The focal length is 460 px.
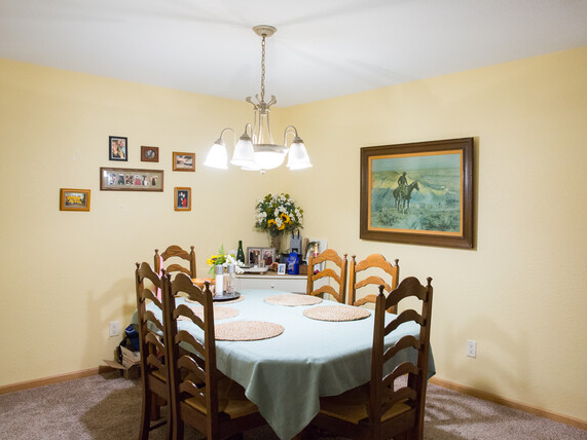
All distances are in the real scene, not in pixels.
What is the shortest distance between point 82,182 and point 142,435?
2000 millimetres

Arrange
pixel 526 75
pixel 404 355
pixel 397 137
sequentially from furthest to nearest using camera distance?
1. pixel 397 137
2. pixel 526 75
3. pixel 404 355

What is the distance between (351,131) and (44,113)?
96.5 inches

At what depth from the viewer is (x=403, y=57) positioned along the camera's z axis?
3060 mm

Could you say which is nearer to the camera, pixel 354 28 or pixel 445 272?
pixel 354 28

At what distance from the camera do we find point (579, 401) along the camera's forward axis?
111 inches

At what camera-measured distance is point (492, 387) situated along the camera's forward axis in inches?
126

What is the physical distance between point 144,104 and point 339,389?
2960mm

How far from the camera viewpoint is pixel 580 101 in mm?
2794

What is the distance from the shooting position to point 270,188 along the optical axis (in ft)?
15.6

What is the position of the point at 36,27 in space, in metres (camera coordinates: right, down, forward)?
(-1.48, -1.11, 2.70)

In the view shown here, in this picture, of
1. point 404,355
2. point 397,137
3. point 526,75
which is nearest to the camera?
point 404,355

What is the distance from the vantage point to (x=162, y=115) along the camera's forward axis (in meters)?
3.99

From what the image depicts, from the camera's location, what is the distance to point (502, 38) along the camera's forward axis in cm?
268

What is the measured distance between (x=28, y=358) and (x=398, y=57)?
3405 mm

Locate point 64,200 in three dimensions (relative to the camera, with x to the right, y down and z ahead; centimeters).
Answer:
(-173, -14, 352)

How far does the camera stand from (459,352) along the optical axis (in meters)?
3.40

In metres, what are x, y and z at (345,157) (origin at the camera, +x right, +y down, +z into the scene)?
(0.48, -0.57, 4.17)

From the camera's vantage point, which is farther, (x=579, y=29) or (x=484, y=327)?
(x=484, y=327)

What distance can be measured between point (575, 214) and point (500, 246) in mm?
515

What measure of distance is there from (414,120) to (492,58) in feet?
2.51

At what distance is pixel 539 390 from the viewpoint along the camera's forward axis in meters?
2.98

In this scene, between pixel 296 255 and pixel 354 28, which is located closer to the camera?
pixel 354 28
